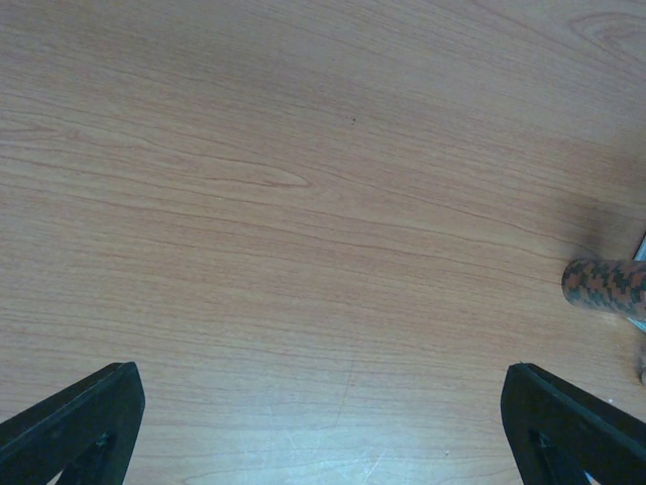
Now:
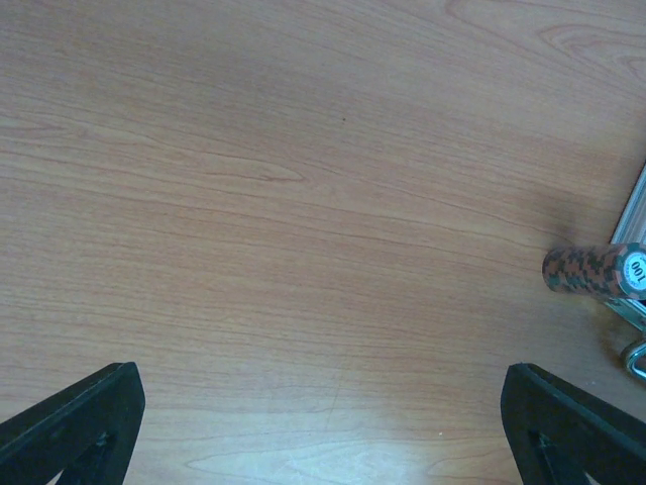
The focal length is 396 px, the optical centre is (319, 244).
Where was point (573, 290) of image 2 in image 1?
[595, 307]
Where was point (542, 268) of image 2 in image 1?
[562, 280]
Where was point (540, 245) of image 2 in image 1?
[561, 255]
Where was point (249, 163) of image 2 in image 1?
[252, 167]
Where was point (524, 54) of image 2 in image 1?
[553, 47]
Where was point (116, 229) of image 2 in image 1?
[110, 238]
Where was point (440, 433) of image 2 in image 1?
[447, 452]
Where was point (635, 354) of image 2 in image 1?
out of view
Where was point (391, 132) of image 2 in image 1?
[404, 134]
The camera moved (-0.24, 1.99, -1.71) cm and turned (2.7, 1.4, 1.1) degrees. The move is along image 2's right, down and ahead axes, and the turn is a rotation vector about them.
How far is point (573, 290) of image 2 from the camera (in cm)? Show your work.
Same point in image 1: (595, 307)
Lens distortion: small
With the camera's turn undone = (595, 307) rotated by (-2.7, -1.4, -1.1) degrees = (584, 320)
Parallax in y = 320 − 290 = 30 px
Pixels from centre = 320 − 244 = 76 px
Depth = (focal length × move down − pixels from centre × move ahead) / parallax = (396 × 1.99 − 76 × (-1.71)) / 30 = (788.04 − (-129.96)) / 30 = 918 / 30 = 30.6 cm
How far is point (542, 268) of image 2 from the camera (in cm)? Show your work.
Same point in image 1: (562, 280)
Lens distortion: small
With the camera's turn undone = (562, 280) rotated by (-2.7, -1.4, -1.1) degrees = (551, 294)
Parallax in y = 294 − 268 = 26 px
Pixels from centre = 294 − 244 = 50 px
Depth = (focal length × move down − pixels from centre × move ahead) / parallax = (396 × 1.99 − 50 × (-1.71)) / 26 = (788.04 − (-85.5)) / 26 = 873.54 / 26 = 33.6 cm
